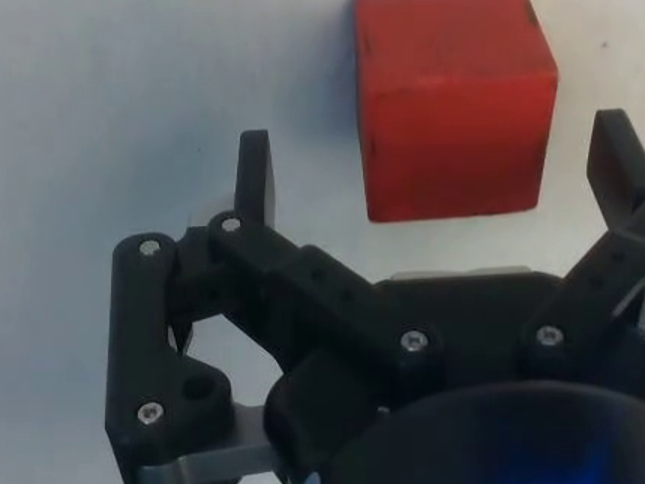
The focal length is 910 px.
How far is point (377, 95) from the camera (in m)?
0.238
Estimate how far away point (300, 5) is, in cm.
27.5
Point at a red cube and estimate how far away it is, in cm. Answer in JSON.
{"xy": [456, 63], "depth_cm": 24.3}
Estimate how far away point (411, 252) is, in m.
0.351
